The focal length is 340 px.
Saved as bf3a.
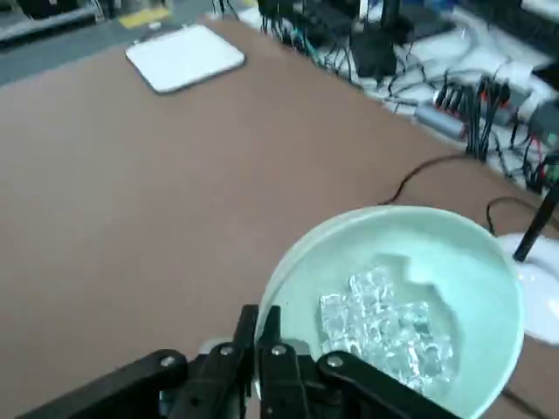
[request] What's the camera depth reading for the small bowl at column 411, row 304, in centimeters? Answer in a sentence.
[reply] Looking through the camera, the small bowl at column 411, row 304 is about 17.7 cm away.
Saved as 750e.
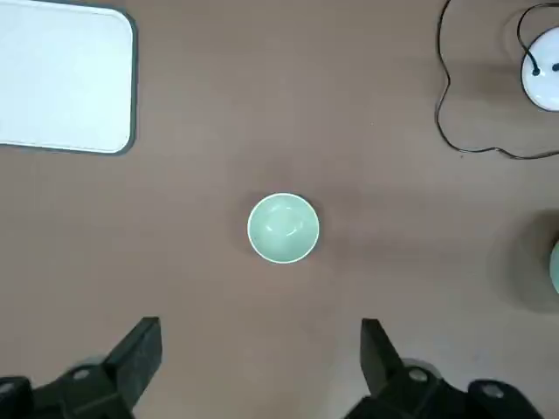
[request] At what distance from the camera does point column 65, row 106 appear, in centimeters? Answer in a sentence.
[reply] Looking through the camera, point column 65, row 106 is about 58.7 cm away.
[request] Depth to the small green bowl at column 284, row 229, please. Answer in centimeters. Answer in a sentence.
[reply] The distance from the camera to the small green bowl at column 284, row 229 is 60.8 cm.
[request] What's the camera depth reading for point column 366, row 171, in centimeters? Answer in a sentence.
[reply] The image puts point column 366, row 171 at a depth of 60.6 cm.
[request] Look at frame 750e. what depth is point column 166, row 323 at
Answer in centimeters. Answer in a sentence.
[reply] Measured from the camera, point column 166, row 323 is 65.0 cm away.
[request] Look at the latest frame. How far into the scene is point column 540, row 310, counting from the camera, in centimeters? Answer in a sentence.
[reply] Point column 540, row 310 sits 64.1 cm from the camera.
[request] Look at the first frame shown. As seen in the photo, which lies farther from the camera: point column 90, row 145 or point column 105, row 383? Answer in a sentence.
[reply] Looking at point column 90, row 145 and point column 105, row 383, the one further back is point column 90, row 145.
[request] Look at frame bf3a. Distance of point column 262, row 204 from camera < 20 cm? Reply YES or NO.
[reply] NO
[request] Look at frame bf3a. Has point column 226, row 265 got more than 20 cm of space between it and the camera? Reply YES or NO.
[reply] YES
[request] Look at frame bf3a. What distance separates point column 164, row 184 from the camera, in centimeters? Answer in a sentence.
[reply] Point column 164, row 184 lies at roughly 56.9 cm from the camera.
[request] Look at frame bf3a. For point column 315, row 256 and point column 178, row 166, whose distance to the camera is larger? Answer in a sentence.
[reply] Of point column 315, row 256 and point column 178, row 166, the camera is farther from point column 178, row 166.
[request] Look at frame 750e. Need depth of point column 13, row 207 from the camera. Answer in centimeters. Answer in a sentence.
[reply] Point column 13, row 207 sits 61.9 cm from the camera.
